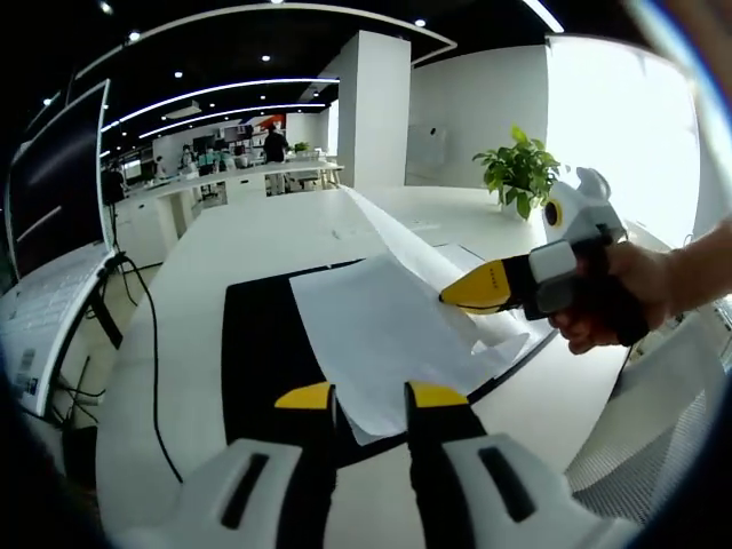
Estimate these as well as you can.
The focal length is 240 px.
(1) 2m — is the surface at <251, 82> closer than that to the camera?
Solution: nope
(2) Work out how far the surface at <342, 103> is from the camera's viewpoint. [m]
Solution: 2.583
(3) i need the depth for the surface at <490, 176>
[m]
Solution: 0.837
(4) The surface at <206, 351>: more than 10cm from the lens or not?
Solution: yep
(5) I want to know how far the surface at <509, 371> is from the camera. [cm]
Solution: 22.9
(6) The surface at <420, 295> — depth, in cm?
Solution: 34.3
